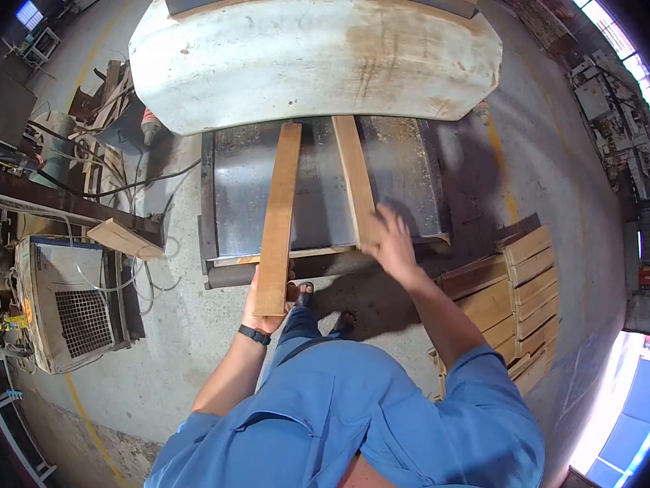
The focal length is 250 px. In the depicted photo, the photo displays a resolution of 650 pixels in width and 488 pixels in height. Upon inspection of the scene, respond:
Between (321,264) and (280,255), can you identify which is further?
(321,264)

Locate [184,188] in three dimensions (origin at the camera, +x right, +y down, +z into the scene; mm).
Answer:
(-919, -372, 1429)

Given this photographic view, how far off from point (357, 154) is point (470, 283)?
101.3 centimetres

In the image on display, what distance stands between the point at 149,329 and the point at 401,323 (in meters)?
1.73

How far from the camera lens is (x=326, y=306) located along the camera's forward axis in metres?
1.45

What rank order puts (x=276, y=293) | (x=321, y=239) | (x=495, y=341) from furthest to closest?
(x=495, y=341) > (x=321, y=239) > (x=276, y=293)

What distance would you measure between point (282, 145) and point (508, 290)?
1.49m

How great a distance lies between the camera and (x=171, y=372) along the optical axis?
138.3 cm

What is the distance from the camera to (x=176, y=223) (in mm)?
1436

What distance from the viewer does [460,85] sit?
0.41 m

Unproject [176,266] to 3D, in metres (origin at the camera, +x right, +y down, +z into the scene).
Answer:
(-0.944, 0.131, 1.392)

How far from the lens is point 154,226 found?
134.7 cm

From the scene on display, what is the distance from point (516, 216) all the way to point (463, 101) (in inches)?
69.05

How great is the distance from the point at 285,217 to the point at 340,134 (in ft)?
0.98

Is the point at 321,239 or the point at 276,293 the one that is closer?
the point at 276,293

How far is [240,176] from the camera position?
624 millimetres

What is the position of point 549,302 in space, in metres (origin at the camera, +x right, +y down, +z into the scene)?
(1.559, 0.375, 1.168)

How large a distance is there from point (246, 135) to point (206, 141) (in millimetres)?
119

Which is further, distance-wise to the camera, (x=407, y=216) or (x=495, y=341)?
(x=495, y=341)

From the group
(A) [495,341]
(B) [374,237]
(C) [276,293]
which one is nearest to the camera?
(C) [276,293]

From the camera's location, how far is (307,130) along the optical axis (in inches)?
25.88

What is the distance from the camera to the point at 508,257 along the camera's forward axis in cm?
122.6

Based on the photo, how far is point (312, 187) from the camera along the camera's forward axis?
64.0 centimetres
